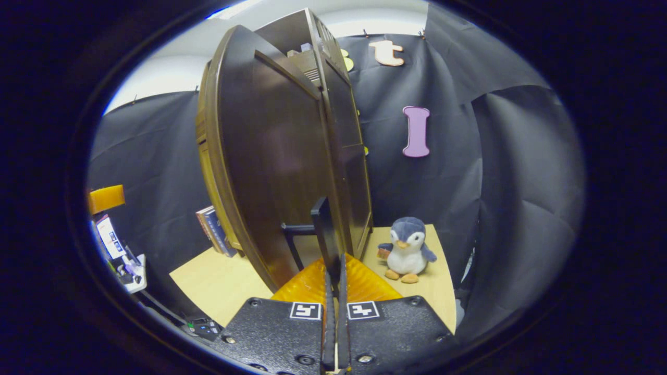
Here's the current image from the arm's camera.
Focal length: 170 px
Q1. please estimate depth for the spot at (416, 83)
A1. approx. 0.645 m

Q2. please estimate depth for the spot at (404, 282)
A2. approx. 0.407 m

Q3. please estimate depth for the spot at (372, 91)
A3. approx. 0.718 m

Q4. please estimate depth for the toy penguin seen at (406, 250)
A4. approx. 0.400 m

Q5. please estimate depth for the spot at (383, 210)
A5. approx. 0.923 m

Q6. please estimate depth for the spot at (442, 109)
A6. approx. 0.658 m

